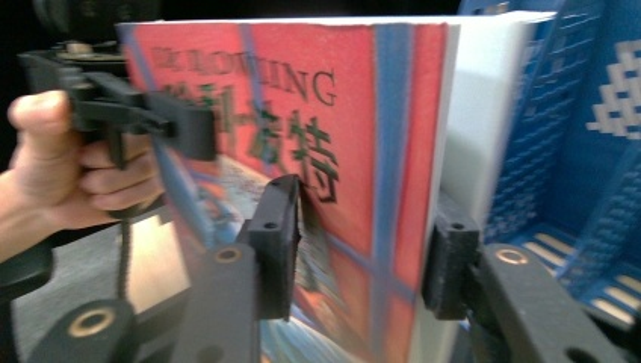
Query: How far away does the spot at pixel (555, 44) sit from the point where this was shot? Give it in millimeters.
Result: 270mm
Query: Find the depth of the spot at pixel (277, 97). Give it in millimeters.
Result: 104mm
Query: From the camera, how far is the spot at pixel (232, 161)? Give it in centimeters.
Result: 13.9cm
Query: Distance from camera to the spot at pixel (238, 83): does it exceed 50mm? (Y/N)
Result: Y
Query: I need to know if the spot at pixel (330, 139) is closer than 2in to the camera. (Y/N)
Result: N
